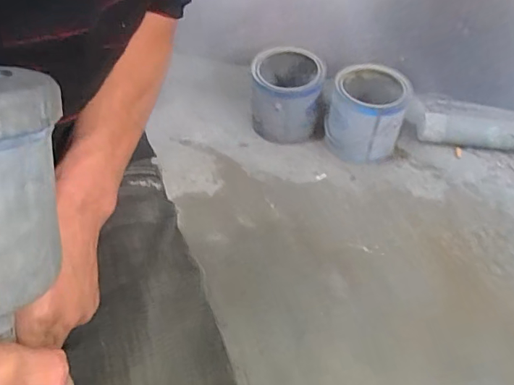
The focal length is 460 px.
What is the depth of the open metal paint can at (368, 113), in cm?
96.8
